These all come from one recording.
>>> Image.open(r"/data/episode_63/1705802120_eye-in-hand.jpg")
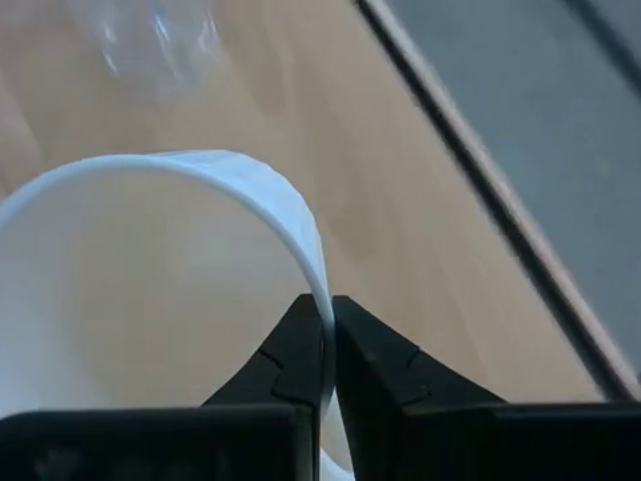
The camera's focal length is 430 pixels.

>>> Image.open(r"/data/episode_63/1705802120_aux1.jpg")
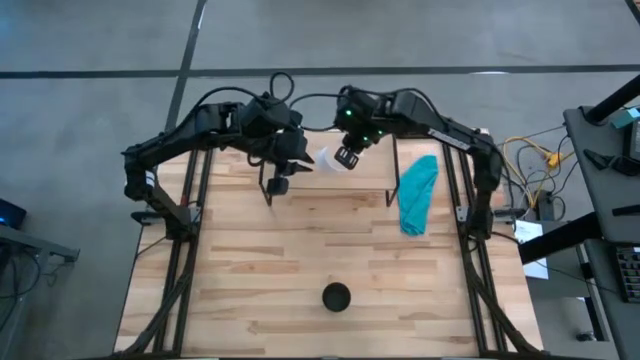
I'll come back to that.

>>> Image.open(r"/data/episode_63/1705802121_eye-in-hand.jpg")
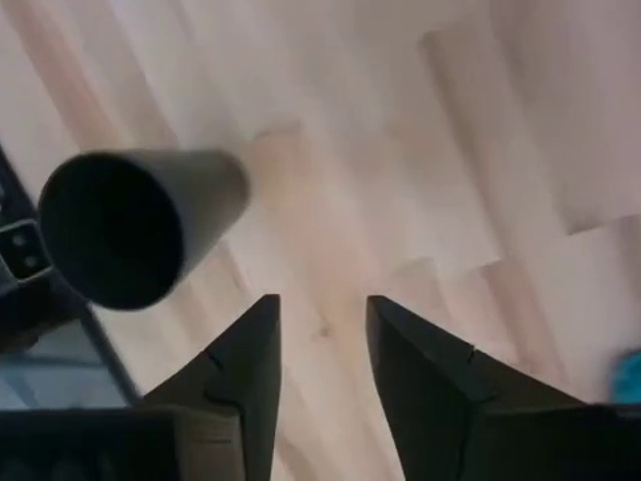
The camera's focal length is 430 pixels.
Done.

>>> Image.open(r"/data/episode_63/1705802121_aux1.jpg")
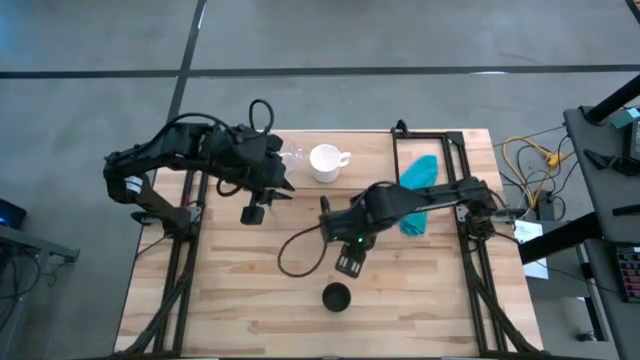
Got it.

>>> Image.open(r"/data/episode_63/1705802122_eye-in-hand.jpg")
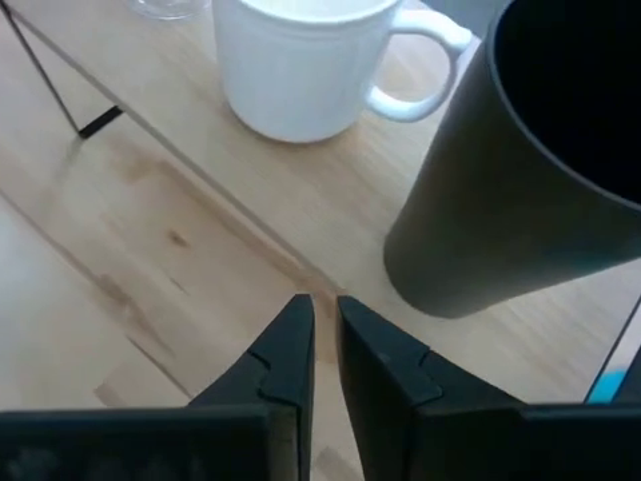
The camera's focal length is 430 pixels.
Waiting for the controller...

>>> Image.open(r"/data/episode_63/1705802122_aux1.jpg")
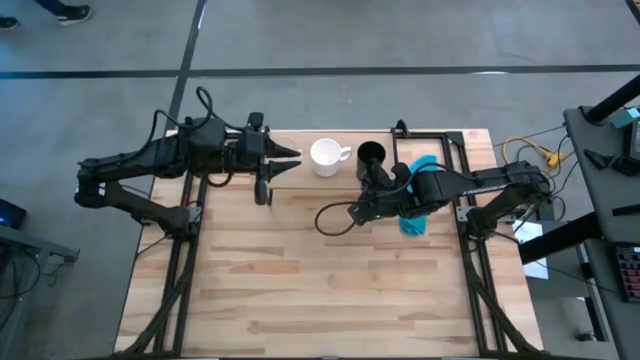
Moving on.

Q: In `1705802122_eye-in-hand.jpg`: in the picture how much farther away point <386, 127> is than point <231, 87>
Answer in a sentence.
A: Point <386, 127> sits 4.1cm further back.
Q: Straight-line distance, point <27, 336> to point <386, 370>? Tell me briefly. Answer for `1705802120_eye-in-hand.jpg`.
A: About 9.4cm, straight-line.
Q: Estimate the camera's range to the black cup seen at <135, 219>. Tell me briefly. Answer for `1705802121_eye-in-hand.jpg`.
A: Approximately 25.8cm.
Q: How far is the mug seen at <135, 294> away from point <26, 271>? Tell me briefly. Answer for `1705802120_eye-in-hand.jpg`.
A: Around 3.3cm.
